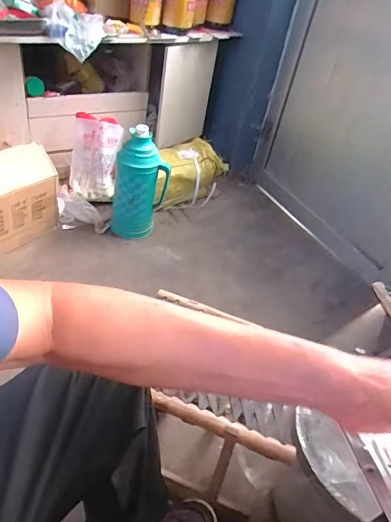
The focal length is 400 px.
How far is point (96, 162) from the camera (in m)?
1.358
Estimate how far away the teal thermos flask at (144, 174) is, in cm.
128.7
